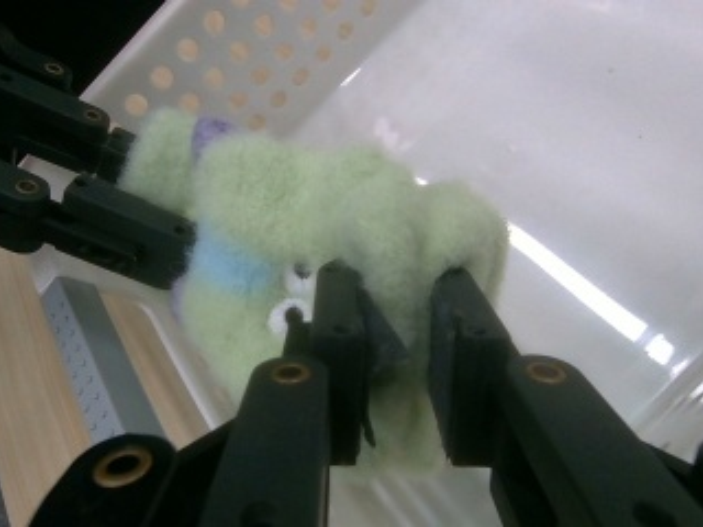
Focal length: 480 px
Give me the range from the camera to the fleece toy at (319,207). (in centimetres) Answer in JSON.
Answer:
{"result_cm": 9.6}
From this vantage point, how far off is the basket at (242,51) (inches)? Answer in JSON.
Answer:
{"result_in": 8.0}
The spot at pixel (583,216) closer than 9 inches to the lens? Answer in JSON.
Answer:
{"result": true}
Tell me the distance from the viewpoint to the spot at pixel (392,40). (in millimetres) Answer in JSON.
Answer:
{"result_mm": 237}
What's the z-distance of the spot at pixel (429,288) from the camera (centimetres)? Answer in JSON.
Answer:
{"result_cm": 9.0}
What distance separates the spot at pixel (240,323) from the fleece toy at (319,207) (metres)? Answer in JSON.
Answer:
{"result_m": 0.029}
